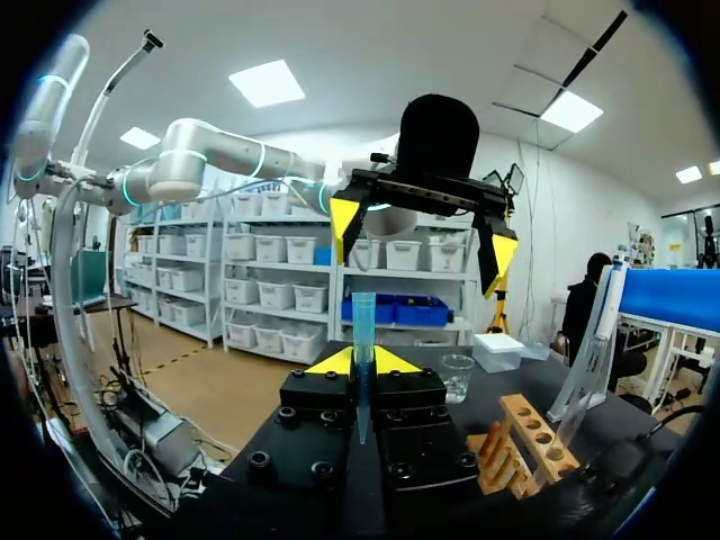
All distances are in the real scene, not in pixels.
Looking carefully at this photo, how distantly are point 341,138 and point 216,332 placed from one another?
103.43 inches

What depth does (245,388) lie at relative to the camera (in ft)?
4.835

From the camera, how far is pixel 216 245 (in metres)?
2.235

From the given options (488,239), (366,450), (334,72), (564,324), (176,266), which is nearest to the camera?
(488,239)

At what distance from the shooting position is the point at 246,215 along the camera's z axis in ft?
6.749

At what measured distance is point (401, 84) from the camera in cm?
172.3

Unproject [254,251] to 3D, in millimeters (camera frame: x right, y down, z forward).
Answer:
(-1037, -115, 2077)

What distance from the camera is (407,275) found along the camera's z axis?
1843 millimetres

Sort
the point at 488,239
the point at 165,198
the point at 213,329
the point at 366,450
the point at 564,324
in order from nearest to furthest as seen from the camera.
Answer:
the point at 488,239
the point at 366,450
the point at 165,198
the point at 564,324
the point at 213,329

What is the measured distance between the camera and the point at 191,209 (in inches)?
84.44

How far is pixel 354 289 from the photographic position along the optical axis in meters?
2.427

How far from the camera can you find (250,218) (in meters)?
2.043

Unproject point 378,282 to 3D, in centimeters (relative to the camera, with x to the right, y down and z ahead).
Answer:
(14.1, 19.5, 240.4)

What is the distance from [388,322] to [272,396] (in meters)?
1.069

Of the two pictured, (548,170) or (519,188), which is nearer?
(519,188)

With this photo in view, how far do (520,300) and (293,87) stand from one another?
10.490ft

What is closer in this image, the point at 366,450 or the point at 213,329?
the point at 366,450

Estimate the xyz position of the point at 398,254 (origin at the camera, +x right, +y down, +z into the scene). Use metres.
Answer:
(0.271, -0.070, 1.876)

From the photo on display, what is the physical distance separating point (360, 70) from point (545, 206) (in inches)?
98.01

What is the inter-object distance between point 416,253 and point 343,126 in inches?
70.86

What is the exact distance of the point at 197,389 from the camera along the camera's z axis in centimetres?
126.1

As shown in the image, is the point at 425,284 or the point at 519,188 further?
the point at 425,284

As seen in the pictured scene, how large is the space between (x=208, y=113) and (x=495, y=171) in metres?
3.167
